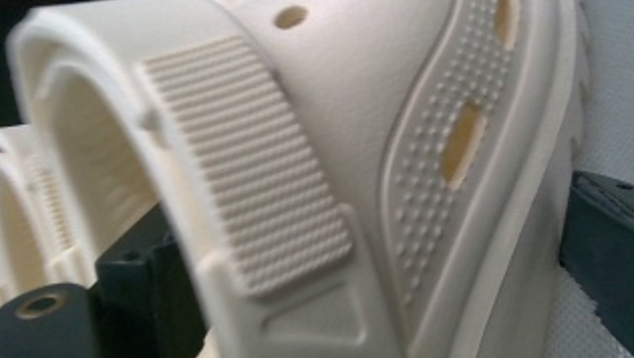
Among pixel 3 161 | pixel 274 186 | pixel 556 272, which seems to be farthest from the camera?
pixel 3 161

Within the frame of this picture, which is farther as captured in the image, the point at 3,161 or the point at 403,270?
the point at 3,161

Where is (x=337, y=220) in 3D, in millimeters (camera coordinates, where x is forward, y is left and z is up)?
(64, -3, -6)

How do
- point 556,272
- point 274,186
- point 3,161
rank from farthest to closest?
point 3,161, point 556,272, point 274,186

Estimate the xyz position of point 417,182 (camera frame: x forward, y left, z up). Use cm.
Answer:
(7.6, -1.8, -0.1)

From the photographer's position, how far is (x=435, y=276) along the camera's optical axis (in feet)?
0.25

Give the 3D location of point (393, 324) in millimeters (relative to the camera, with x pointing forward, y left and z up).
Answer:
(70, -12, -23)

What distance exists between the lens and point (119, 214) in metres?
0.12

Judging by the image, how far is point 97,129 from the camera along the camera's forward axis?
0.11 meters

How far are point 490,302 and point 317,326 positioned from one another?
38mm

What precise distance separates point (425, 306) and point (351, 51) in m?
0.05

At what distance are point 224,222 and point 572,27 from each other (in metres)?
0.10

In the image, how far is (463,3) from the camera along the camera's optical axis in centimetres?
8.7

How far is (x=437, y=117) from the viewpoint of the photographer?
0.263 ft

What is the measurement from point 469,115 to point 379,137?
0.02 m

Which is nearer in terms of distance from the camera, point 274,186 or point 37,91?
point 274,186

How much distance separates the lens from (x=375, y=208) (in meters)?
0.07

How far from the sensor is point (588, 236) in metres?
0.07

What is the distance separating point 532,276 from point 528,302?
0.44 inches

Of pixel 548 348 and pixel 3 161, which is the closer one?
pixel 548 348

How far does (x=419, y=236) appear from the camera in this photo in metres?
0.08

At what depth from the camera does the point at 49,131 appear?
0.351 feet

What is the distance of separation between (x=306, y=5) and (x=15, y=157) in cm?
10.2
